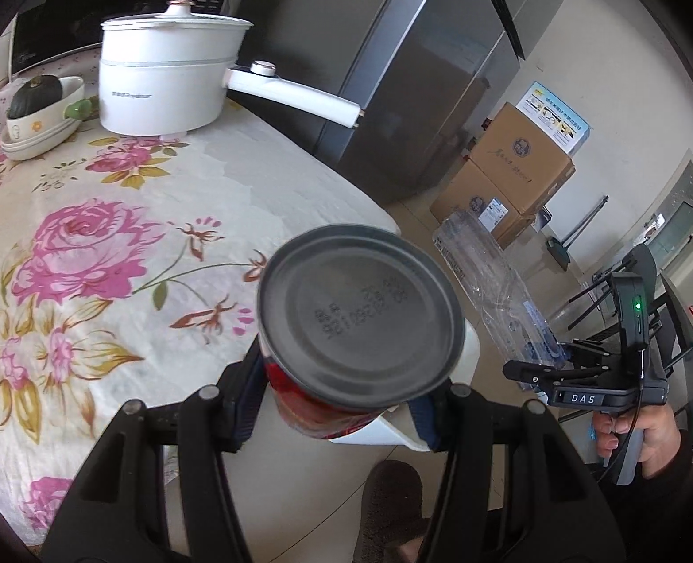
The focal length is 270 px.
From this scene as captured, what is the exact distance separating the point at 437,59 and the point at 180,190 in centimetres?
54.0

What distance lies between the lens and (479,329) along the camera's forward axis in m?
0.837

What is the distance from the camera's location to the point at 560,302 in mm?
1655

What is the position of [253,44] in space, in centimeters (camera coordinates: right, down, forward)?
(-24.3, -63.9, 49.4)

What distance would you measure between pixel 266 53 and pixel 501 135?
0.839m

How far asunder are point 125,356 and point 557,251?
2.587 m

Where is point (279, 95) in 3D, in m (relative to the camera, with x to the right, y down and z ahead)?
(-0.090, -0.257, 0.304)

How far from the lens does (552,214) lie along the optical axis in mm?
2015

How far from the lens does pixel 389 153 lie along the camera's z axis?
624mm

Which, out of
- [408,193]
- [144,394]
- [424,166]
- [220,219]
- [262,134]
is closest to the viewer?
[144,394]

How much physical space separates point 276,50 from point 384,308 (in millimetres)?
704

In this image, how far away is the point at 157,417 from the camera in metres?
0.065

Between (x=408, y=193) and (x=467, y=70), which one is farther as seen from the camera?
(x=408, y=193)

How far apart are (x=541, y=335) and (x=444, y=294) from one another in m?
0.230

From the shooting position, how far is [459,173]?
3.195 feet

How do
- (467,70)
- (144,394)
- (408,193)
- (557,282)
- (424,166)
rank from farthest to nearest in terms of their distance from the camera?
1. (557,282)
2. (408,193)
3. (424,166)
4. (467,70)
5. (144,394)

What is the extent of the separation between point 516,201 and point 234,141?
0.925 meters

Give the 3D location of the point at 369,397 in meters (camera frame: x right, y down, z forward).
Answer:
(0.006, 0.030, 0.066)

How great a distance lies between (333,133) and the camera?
1.594 feet

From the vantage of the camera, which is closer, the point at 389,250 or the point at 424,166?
the point at 389,250

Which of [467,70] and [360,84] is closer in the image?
[360,84]

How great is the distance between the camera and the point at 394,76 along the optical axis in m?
0.380

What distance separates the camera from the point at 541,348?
22.7cm
